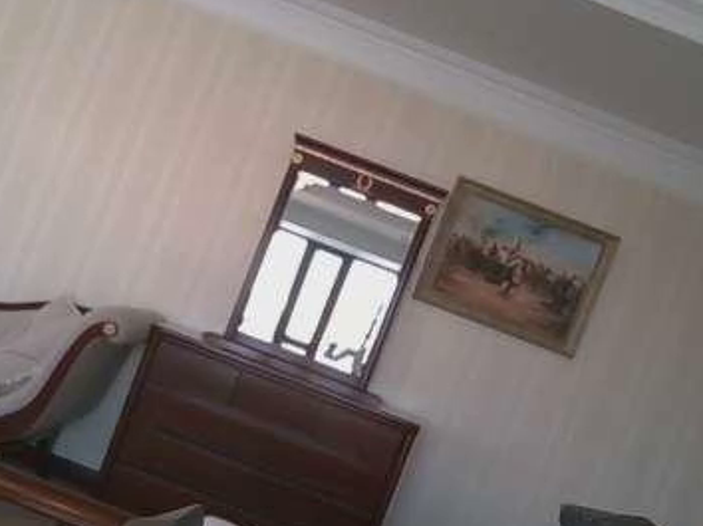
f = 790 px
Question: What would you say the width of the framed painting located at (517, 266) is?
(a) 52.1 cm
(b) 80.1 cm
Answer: b

